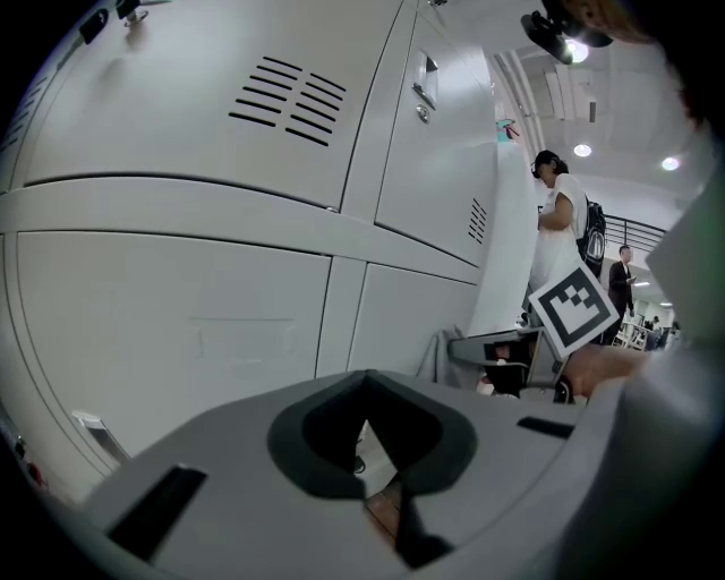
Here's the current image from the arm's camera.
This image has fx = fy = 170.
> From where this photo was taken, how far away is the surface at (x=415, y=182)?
145 mm
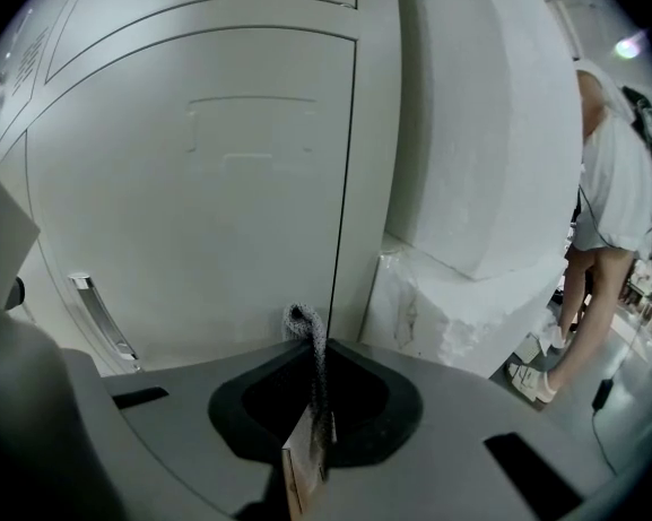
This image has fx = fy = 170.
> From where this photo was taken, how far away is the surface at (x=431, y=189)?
99 mm
